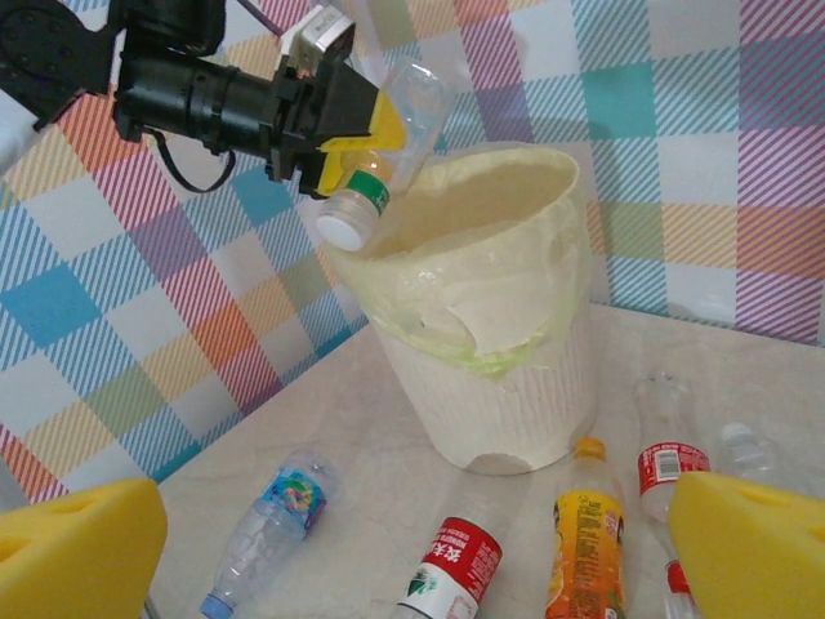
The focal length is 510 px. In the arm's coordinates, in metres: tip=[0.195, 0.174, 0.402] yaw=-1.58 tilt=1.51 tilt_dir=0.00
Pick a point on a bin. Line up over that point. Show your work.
Bin: at (516, 375)
Going straight down, the gripper lands: below the picture
Gap right in the picture ≈ 0.034 m
Gap up in the picture ≈ 0.323 m
Picture right, in the arm's axes = (cos(yaw), sin(yaw)) = (cos(-1.58), sin(-1.58)) = (-0.009, -1.000)
Picture up, in the arm's axes = (-sin(yaw), cos(yaw)) = (1.000, -0.009)
Move = gap right × picture right + gap up × picture up = 0.034 × (-0.009, -1.000) + 0.323 × (1.000, -0.009) = (0.323, -0.037) m
Goal = tip + move = (0.195, 0.174) + (0.323, -0.037) = (0.518, 0.137) m
Distance to move = √(0.323² + (-0.037)²) = 0.325 m
Lined up already (within 0.02 m)? 0.325 ≥ 0.02, so no
